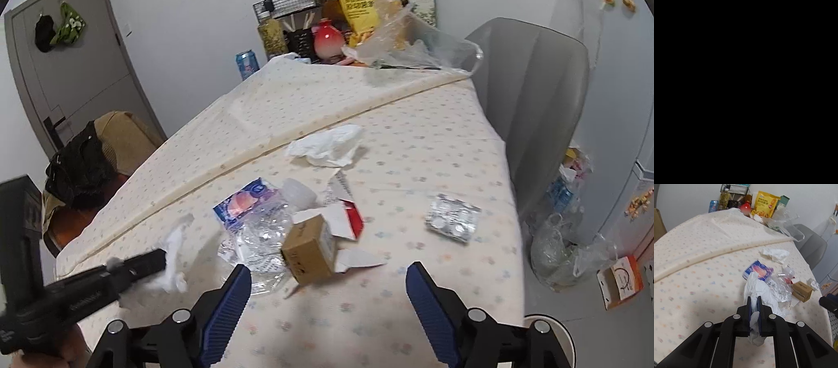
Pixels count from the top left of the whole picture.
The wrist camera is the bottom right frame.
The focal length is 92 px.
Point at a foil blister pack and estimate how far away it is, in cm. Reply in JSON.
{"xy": [814, 284], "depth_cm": 26.6}
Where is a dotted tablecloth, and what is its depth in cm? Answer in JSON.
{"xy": [693, 277], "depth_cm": 16.9}
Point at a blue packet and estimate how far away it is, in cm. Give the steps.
Position in the image: (761, 271)
Opposite edges: (747, 267), (768, 278)
Apparent size = √((768 - 747)² + (278 - 267)²) = 24 px
Real size ≈ 5.5 cm
Distance from the camera = focal length × real size / apparent size = 92 × 5.5 / 24 = 21.1 cm
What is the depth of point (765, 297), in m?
0.127
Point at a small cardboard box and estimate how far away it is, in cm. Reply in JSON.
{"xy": [802, 291], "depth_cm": 18.5}
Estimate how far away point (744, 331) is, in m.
0.063
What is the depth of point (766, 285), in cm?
14.0
